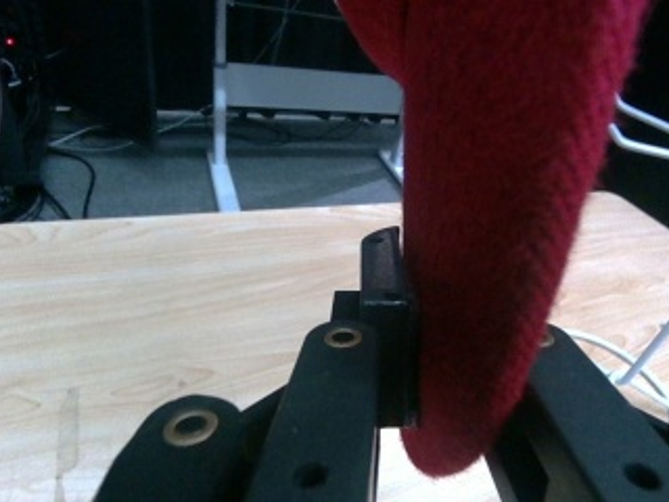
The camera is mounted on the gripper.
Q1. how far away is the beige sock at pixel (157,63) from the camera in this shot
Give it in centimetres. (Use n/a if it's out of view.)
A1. n/a

Q2. From the camera, how far is the spot at (373,323)? Give it in centimetres.
A2. Roughly 8.0 centimetres

Q3. The red fabric at pixel (496,210) is how far from the camera? Give it in centimetres. (Use n/a if it's out of view.)
A3. Roughly 5.7 centimetres

Q4. What's the camera's distance to the spot at (65,36)? Give it in centimetres.
A4. Roughly 158.1 centimetres

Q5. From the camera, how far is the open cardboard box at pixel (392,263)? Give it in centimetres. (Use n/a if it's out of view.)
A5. n/a

